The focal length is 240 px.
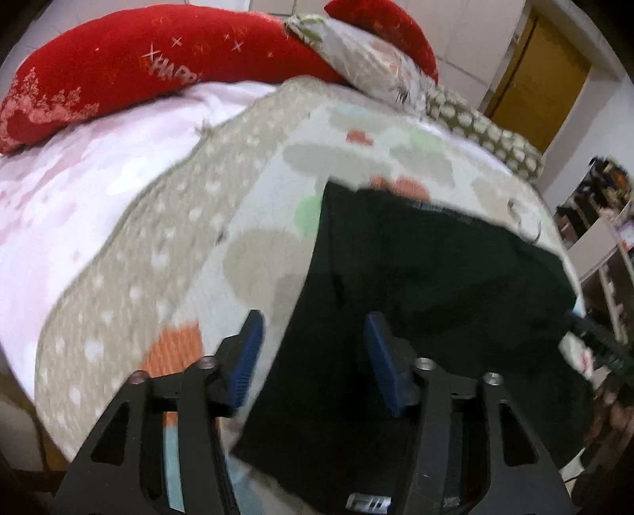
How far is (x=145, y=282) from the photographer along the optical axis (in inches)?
6.19

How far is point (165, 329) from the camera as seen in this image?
0.467 feet

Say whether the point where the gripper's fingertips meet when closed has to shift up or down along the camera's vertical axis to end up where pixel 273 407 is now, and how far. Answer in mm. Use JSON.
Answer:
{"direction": "down", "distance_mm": 54}

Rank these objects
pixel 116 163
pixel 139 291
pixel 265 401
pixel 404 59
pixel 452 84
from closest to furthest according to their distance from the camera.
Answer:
pixel 265 401 < pixel 139 291 < pixel 116 163 < pixel 404 59 < pixel 452 84

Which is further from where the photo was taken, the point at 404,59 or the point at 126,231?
the point at 404,59

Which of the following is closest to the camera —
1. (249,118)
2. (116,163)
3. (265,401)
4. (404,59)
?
(265,401)

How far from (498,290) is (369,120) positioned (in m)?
0.364

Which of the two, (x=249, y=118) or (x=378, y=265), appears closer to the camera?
(x=378, y=265)

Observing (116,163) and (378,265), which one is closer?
(378,265)

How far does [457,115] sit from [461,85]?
1.586m

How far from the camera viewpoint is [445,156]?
391 mm

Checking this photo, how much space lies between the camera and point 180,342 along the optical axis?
0.463 ft

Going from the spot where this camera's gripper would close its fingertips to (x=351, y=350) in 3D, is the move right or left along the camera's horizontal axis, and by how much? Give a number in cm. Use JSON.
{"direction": "right", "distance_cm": 2.5}

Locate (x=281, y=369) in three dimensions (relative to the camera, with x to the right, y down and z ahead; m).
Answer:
(-0.021, 0.070, 0.142)

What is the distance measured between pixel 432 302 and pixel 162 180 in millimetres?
281

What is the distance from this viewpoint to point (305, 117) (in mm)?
355

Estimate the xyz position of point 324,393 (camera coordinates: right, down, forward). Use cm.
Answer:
(0.6, 8.2, 13.4)

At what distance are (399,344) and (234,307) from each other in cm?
12.2

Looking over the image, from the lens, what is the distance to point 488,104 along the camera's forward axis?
1731 mm

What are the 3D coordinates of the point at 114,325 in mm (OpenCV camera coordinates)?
(-141, 47, 125)

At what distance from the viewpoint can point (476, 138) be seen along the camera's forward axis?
0.500 metres

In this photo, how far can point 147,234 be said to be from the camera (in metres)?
0.179

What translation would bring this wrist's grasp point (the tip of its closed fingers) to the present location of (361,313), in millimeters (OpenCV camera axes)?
(34, 4, 39)

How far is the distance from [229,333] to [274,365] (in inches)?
1.55

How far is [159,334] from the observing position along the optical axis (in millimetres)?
138

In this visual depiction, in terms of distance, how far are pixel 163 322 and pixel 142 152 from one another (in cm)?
26.0

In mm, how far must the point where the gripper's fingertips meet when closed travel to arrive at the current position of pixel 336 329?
36
